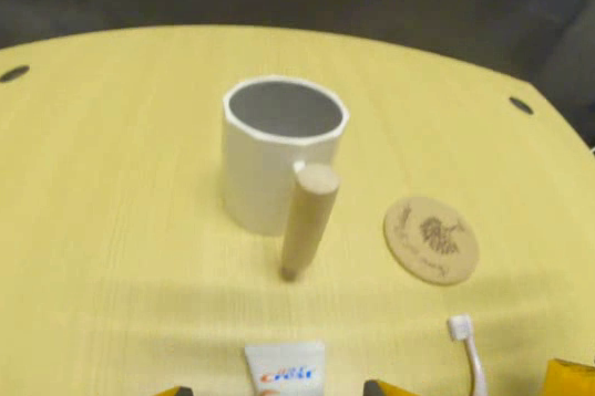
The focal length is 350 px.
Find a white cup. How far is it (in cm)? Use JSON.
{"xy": [287, 117], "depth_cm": 24.6}
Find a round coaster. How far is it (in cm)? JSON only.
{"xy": [430, 236], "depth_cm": 28.9}
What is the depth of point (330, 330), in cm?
22.9
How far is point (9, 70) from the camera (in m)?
0.401
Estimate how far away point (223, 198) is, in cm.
28.4
